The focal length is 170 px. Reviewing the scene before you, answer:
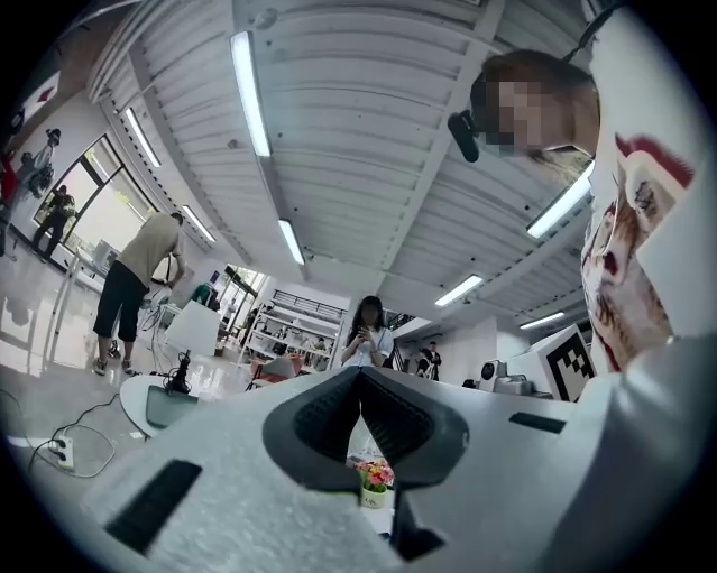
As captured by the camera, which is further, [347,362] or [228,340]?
[228,340]

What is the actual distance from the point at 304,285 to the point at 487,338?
539.7 centimetres

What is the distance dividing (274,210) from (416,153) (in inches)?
82.76

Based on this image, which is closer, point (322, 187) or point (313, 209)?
point (322, 187)

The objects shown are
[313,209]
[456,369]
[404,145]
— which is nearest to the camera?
[404,145]

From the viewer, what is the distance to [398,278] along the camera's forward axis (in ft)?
12.008

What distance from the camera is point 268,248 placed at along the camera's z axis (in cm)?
386.8

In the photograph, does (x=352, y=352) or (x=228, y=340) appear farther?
(x=228, y=340)

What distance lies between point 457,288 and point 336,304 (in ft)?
12.310

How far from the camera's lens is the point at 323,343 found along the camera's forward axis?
163.12 inches

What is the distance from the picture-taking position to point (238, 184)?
2209mm

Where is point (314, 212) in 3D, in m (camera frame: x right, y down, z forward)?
(-0.696, -1.181, 2.530)

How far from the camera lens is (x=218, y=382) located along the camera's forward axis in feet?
6.625

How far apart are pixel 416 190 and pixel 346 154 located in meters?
0.894

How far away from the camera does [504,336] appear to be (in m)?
3.651

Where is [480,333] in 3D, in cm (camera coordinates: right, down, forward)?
(348.7, 135.3, 415.0)

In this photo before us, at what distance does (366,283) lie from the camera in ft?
13.975

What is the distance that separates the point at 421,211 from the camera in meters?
2.051

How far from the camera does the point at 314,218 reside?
2646 millimetres

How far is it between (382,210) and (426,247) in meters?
0.975

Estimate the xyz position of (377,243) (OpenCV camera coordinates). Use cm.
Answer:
(33.1, -74.2, 288.2)

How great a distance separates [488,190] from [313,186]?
219.0 centimetres

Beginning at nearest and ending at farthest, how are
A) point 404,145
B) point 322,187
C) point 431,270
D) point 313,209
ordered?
point 404,145, point 322,187, point 313,209, point 431,270
